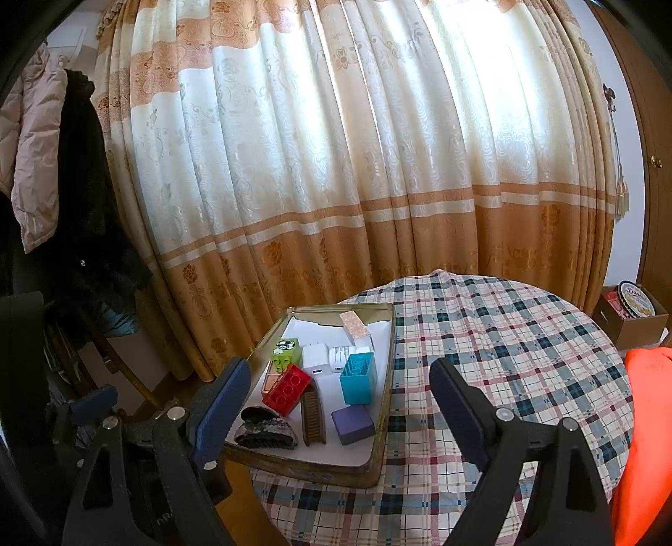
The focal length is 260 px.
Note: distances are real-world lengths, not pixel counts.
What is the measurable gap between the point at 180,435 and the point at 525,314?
19.47 inches

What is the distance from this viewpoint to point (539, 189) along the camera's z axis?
0.587 m

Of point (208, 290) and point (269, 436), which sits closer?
point (269, 436)

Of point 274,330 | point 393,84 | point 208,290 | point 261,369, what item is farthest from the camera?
point 208,290

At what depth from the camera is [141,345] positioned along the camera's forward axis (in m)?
1.070

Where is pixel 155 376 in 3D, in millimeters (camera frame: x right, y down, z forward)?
(-1044, 495, 1137)

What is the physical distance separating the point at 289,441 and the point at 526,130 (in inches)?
36.25

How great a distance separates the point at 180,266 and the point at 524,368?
43.77 inches

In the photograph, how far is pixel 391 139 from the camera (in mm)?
585

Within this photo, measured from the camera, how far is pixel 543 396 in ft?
0.737

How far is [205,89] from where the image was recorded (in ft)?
1.963

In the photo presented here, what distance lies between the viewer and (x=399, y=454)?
0.228m

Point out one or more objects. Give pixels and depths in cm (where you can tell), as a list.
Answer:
- cardboard box (637, 323)
- white charger (315, 357): 35.9 cm
- red brick (287, 388): 29.7 cm
- green brick (286, 355): 33.4 cm
- shallow metal tray (384, 399): 24.4 cm
- pink-topped box (355, 325): 38.1 cm

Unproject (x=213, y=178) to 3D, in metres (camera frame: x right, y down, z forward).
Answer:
(-0.418, -0.371, 0.730)

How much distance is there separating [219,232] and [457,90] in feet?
2.880

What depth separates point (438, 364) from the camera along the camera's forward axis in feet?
0.335

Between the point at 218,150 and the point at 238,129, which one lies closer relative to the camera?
the point at 238,129

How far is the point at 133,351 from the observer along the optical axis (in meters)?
1.014
